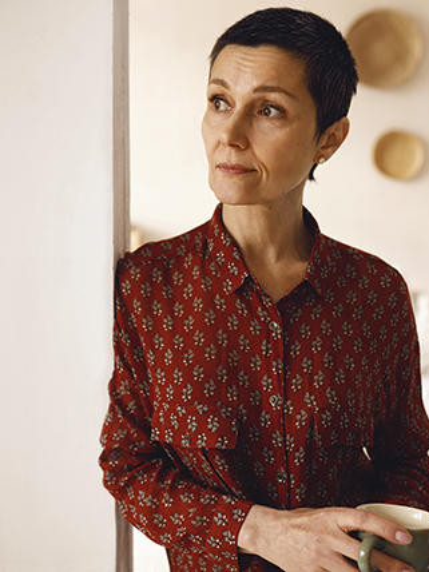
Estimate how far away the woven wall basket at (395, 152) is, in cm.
380.7
